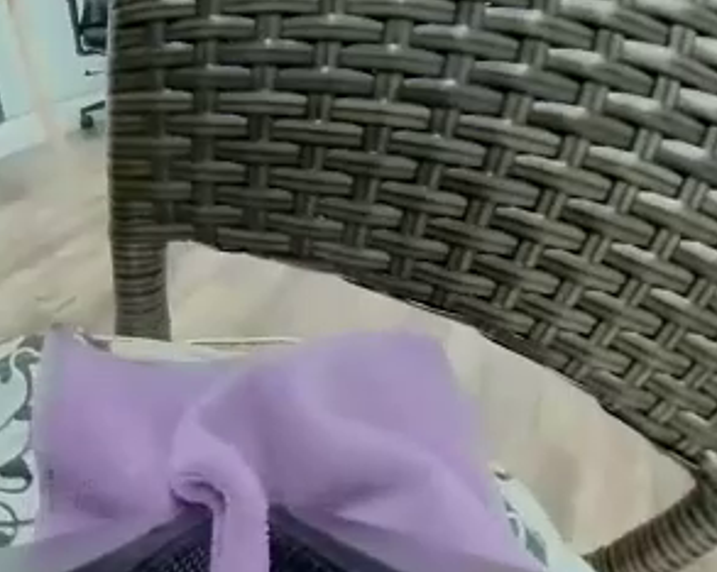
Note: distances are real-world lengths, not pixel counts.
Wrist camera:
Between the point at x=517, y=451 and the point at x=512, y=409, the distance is 8.2 cm.
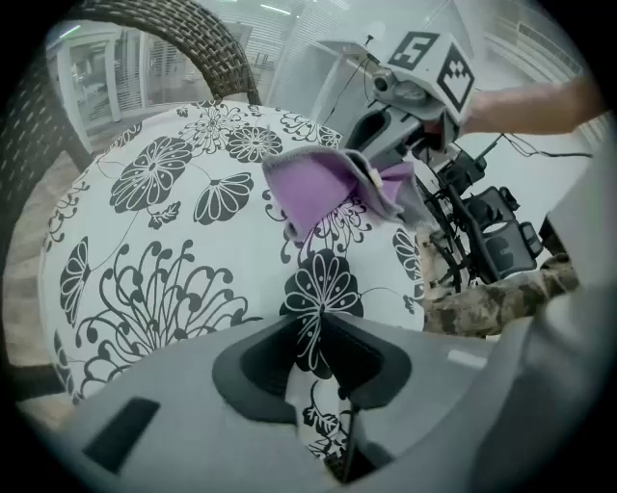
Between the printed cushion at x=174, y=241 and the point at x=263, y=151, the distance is 13.1 cm.
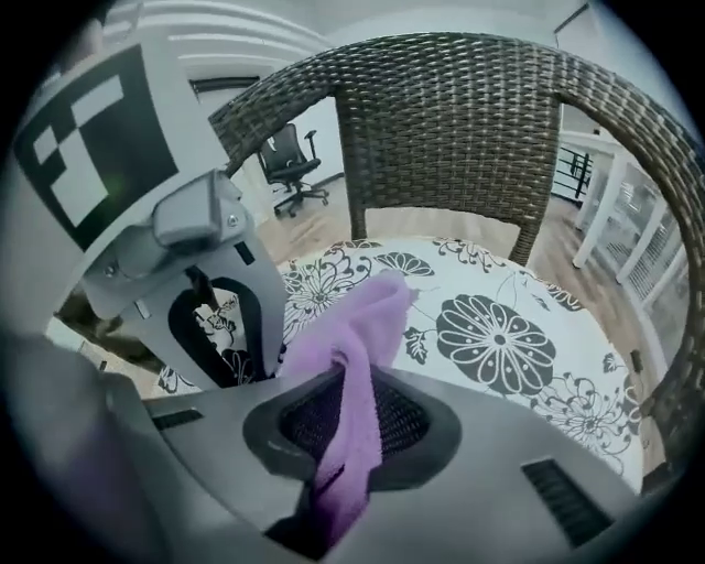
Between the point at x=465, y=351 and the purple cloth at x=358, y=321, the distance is 8.2 cm.
